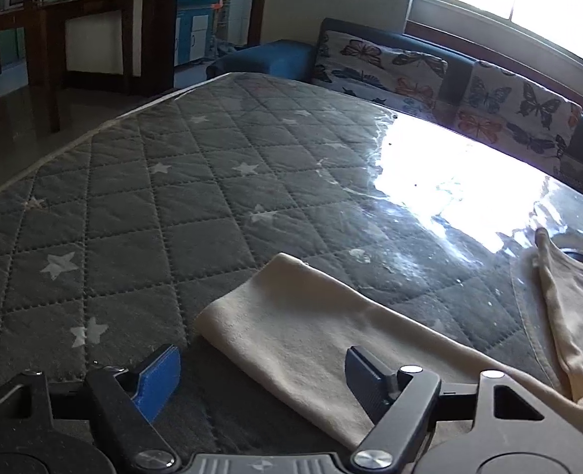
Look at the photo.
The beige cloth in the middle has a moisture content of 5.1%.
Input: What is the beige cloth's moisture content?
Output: 5.1%
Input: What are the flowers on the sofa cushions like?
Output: The cushions show butterflies rather than flowers.
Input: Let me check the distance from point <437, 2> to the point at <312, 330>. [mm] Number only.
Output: 2548
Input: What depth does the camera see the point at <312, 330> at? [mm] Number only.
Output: 192
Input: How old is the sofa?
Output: Can't tell from the photo.
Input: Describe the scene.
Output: A beige cloth lies on a table with a dark, quilted-looking cover decorated with stars, and another piece of light fabric is at the right edge. Dark gripper parts show along the bottom of the view. Behind the table is a blue sofa with patterned cushions, and bright light reflects off the table cover.
